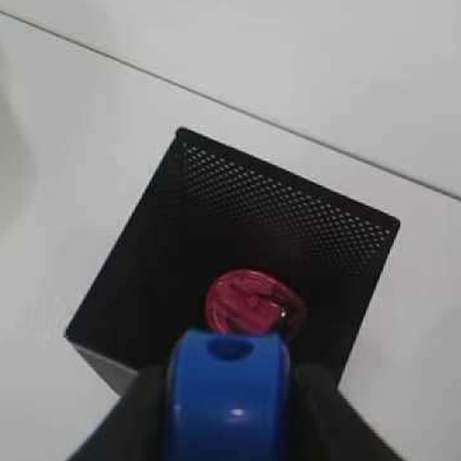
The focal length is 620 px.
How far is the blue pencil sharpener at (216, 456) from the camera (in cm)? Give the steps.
Actual span ≈ 1.9 cm
Endpoints: (163, 453), (282, 460)
Apparent span = √((282 - 163)² + (460 - 453)²) = 119 px
Depth = focal length · actual span / apparent span = 620 · 1.9 / 119 = 9.9 cm
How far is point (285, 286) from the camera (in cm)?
26.3
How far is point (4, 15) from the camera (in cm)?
33.6
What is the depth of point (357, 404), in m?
0.270
